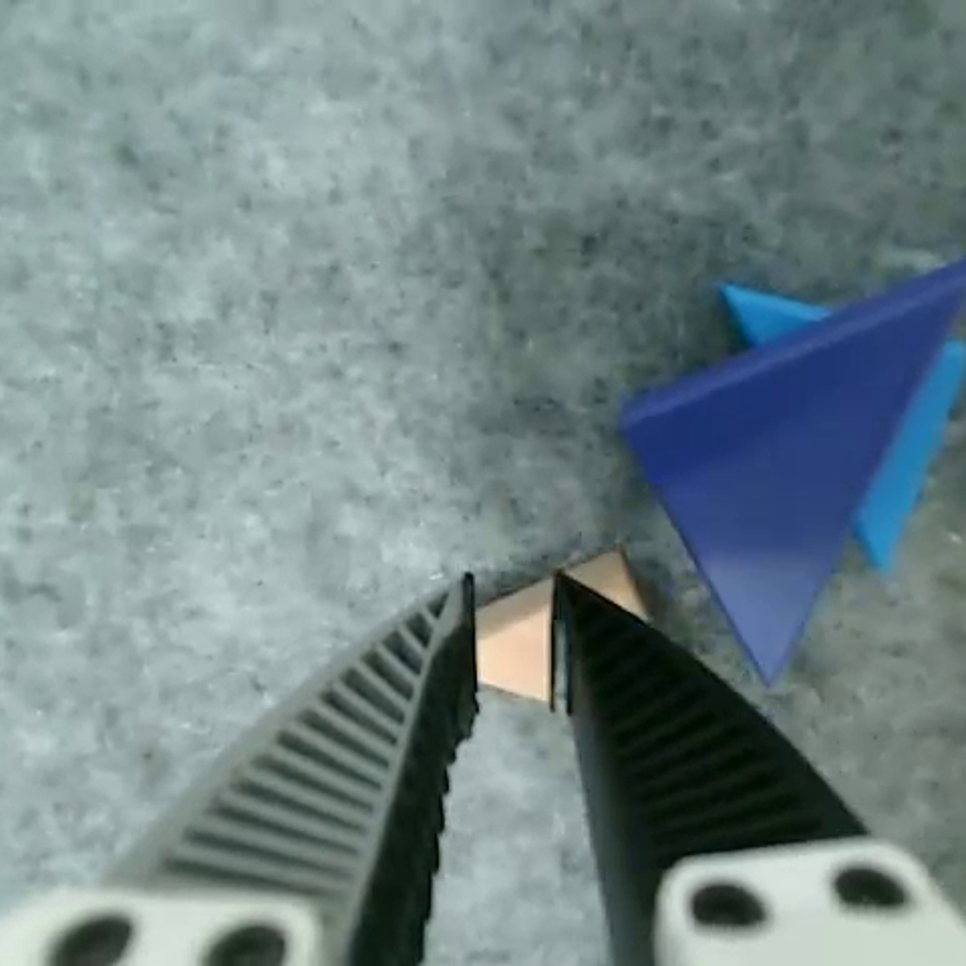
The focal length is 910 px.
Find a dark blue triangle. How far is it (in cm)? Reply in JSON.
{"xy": [793, 451], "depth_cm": 11.5}
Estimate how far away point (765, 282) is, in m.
0.127
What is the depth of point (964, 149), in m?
0.123
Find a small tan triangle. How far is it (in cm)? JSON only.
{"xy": [518, 647], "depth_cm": 13.4}
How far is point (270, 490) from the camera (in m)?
0.133
